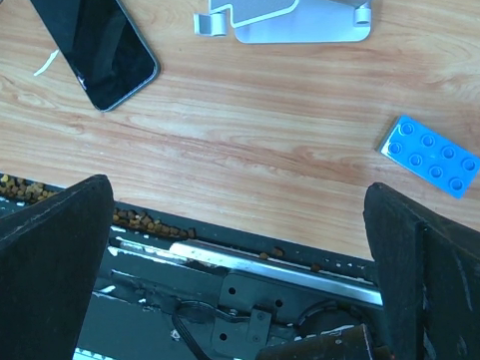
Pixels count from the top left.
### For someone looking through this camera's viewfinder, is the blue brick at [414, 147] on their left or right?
Right.

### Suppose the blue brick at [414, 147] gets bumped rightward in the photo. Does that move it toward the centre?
No.

